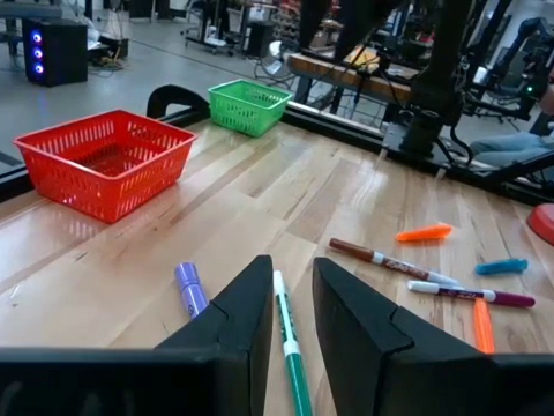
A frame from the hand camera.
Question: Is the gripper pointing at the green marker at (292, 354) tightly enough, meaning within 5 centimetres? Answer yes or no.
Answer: No.

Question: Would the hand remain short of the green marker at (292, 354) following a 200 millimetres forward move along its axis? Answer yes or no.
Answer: No.

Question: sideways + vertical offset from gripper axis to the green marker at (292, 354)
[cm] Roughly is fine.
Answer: Right by 1 centimetre; down by 12 centimetres.

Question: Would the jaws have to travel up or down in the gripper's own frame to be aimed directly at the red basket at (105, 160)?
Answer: It's down.

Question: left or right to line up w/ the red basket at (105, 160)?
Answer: Left.

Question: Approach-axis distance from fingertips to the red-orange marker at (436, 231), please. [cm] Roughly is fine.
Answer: 33 centimetres.

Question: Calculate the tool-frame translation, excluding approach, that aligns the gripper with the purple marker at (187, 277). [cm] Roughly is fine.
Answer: Left by 7 centimetres; down by 9 centimetres.

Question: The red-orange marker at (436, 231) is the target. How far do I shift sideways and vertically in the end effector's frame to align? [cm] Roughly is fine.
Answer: Right by 20 centimetres; down by 13 centimetres.

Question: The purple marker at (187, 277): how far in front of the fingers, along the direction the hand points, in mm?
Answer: 160 millimetres.

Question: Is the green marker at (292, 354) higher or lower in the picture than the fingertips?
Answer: The green marker at (292, 354) is lower in the picture.

